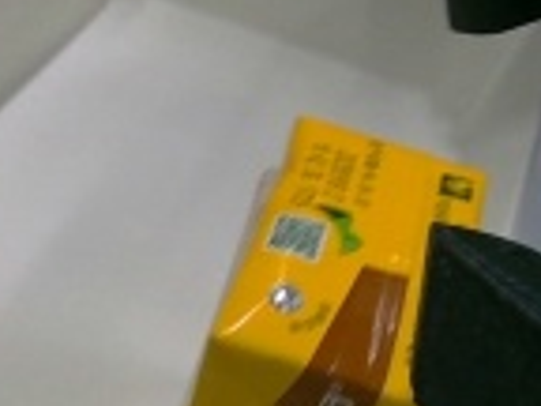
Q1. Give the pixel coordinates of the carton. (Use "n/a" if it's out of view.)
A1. x=306, y=385

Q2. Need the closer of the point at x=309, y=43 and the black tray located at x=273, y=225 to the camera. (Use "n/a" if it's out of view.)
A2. n/a

